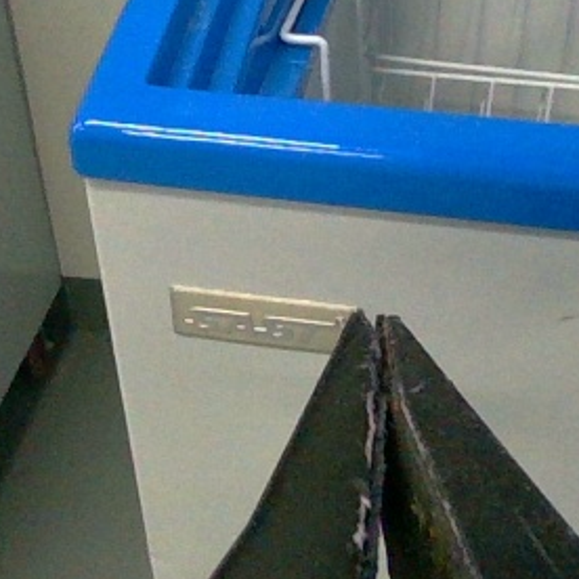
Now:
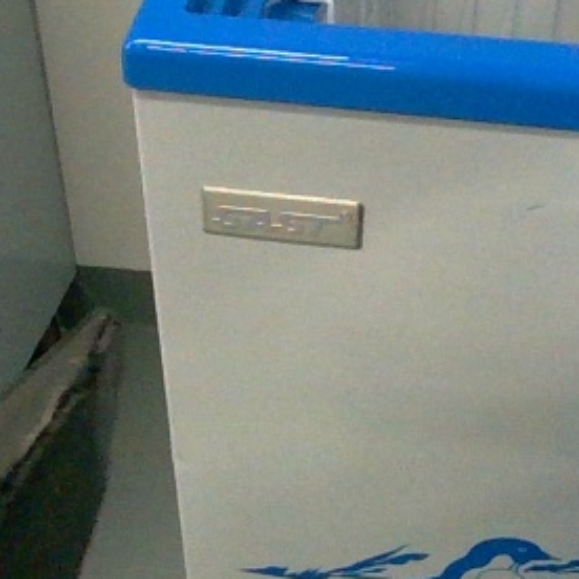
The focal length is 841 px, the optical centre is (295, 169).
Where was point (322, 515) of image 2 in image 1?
out of view
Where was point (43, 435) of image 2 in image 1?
on the gripper
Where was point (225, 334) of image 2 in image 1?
[202, 438]
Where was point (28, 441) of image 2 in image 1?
on the gripper
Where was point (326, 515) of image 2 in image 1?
out of view
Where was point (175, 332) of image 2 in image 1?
[145, 434]
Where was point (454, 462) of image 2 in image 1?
hidden
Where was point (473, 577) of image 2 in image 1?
out of view
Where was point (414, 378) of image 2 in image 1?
hidden
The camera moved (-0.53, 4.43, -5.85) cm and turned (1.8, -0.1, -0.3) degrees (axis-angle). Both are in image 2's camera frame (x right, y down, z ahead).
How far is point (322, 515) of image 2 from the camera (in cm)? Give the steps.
Same point in image 1: out of view, so can't triangulate
Depth by eye ≈ 46.2 cm
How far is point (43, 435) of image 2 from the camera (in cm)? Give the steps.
Same point in image 1: it moves with the camera, so can't triangulate
Depth by eye ≈ 7.5 cm
